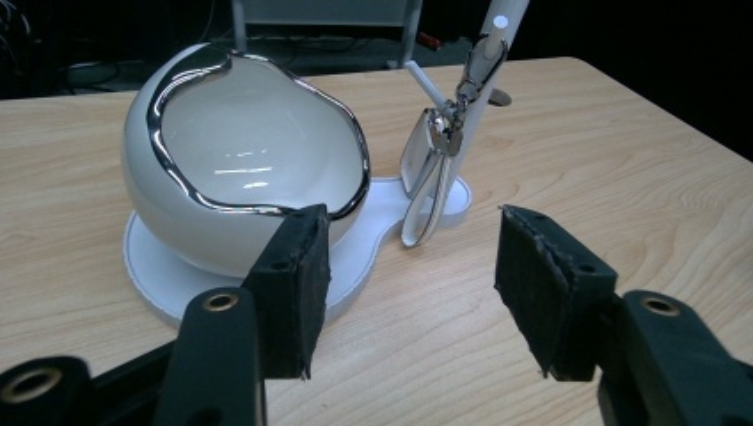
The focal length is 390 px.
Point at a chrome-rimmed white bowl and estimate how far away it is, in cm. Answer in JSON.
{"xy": [244, 144], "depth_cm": 26.1}
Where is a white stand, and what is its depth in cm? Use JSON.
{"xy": [167, 279], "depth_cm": 23.1}
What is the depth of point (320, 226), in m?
0.09
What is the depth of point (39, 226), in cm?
25.8
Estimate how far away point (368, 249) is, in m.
0.27
